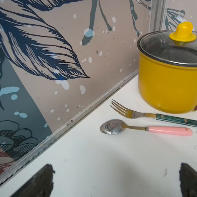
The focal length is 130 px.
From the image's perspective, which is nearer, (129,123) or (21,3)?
(21,3)

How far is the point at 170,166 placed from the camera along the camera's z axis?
20.4cm

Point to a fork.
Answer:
[161,115]

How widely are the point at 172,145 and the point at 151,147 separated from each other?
0.04 meters

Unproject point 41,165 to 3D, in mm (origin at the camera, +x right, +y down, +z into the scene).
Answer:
(-97, 110, 246)

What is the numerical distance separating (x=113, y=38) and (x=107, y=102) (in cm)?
17.2

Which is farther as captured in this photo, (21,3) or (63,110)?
(63,110)

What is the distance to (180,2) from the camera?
0.39 metres

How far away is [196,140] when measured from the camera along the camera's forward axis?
0.737 ft

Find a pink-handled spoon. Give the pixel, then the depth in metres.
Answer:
(147,128), 0.253 metres

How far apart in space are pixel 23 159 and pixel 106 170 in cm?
20.3

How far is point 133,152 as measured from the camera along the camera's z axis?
23.1 cm

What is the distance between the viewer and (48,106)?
1.041 feet

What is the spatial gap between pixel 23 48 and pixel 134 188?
0.28m

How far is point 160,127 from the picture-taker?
248 millimetres

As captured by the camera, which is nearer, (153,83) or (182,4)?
(153,83)

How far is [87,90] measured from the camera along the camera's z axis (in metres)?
0.38

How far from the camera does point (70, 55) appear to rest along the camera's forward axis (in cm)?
30.3

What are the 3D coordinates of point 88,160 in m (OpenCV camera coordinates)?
(-0.016, 0.102, 0.236)
